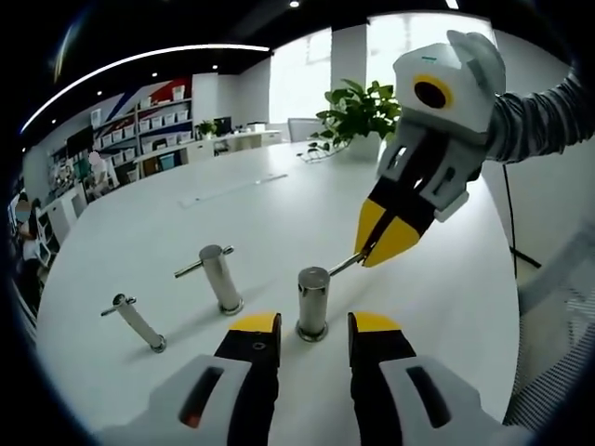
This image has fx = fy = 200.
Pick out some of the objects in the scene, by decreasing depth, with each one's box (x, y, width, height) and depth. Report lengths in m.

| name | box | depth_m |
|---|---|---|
| white storage bin | [176, 110, 13, 12] | 3.552 |
| white storage bin | [164, 112, 12, 13] | 3.333 |
| white storage bin | [172, 85, 13, 16] | 3.200 |
| white storage bin | [151, 116, 12, 13] | 3.097 |
| green potted plant | [196, 120, 21, 19] | 2.607 |
| green potted plant | [309, 79, 92, 83] | 0.658 |
| metal cylinder | [199, 245, 45, 71] | 0.127 |
| metal cylinder | [296, 267, 35, 75] | 0.114 |

